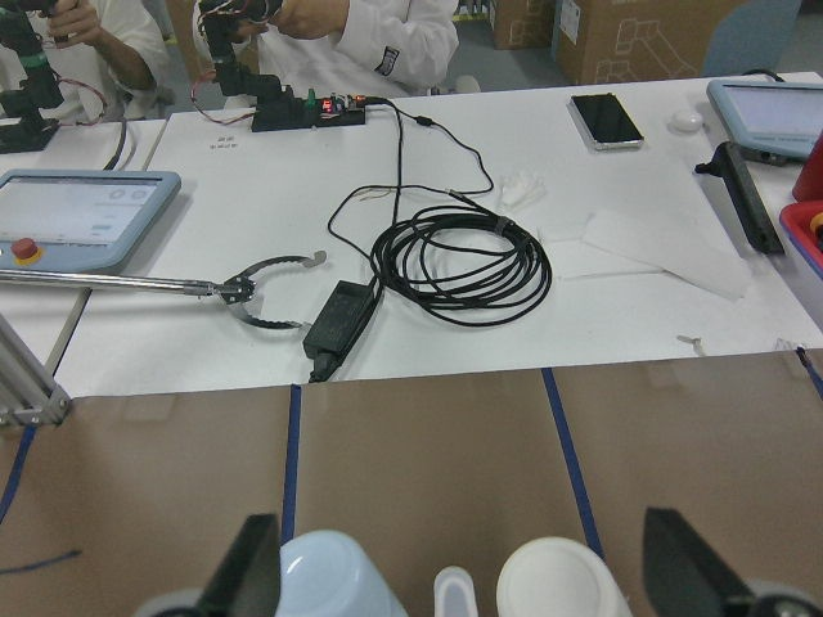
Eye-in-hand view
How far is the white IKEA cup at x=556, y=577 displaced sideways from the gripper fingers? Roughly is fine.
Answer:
Looks like 6 cm right.
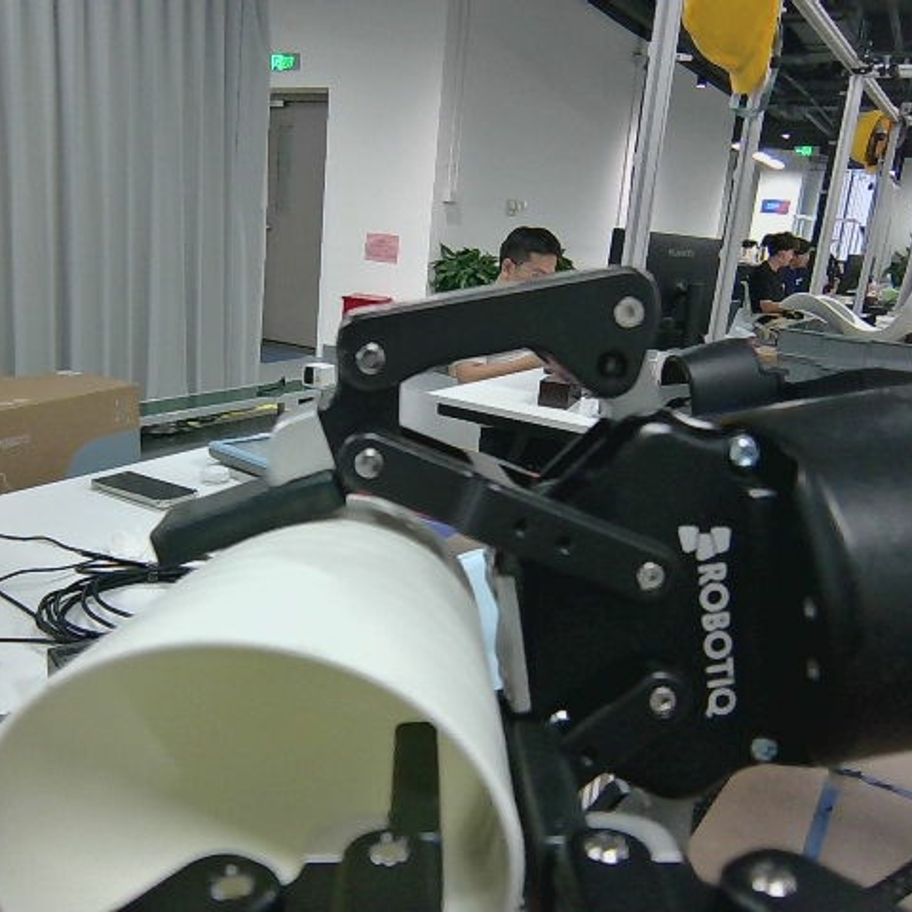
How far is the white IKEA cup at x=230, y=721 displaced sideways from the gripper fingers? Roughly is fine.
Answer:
Looks like 5 cm left.
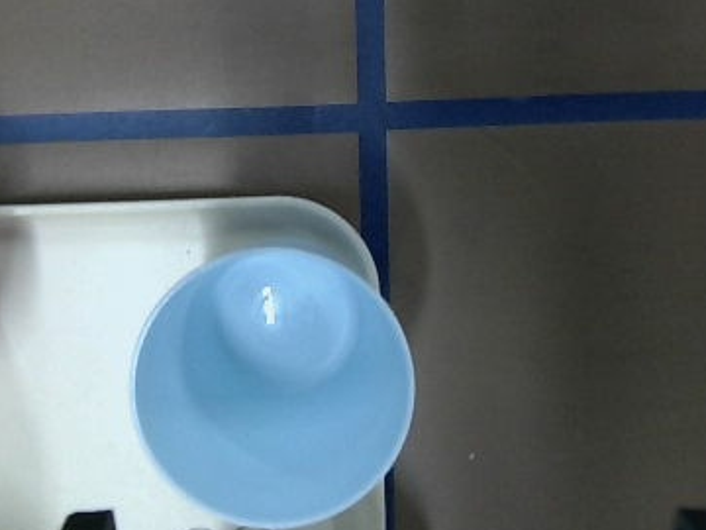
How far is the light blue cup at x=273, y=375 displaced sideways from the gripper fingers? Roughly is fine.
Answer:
Looks like 3 cm left.
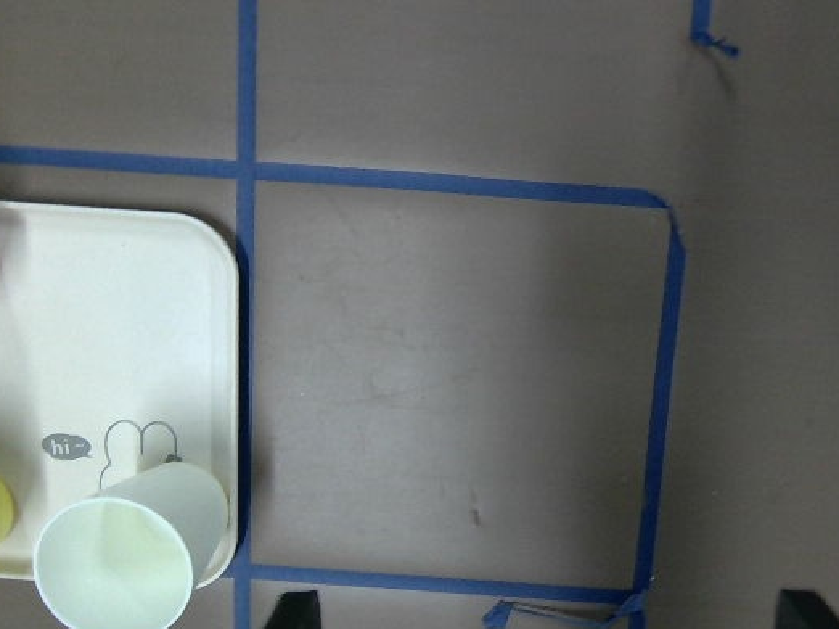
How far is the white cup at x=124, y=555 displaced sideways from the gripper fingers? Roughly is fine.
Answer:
Looks like 23 cm left.
